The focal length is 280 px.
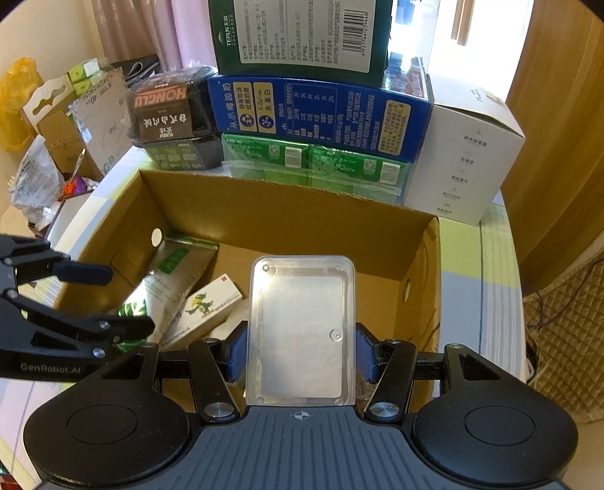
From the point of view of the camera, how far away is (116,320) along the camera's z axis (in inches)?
5.84

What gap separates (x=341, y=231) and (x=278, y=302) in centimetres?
18.1

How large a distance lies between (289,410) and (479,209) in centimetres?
42.4

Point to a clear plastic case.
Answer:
(302,328)

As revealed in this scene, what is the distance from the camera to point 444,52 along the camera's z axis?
0.594 metres

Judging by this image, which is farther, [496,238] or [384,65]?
[496,238]

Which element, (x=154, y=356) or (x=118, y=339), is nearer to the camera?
(x=154, y=356)

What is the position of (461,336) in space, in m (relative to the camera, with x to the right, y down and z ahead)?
(0.200, 0.097, 0.303)

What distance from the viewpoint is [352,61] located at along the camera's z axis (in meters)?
0.241

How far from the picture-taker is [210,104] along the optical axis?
365 mm

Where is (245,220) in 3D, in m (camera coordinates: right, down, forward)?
(-0.064, -0.045, 0.322)

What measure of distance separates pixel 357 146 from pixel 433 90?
0.130 meters

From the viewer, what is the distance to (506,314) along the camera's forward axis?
31.1 centimetres

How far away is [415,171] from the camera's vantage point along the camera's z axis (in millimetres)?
350

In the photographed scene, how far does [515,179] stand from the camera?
0.468m

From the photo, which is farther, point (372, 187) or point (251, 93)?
point (372, 187)

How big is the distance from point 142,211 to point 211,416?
0.324m

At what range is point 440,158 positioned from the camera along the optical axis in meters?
0.319
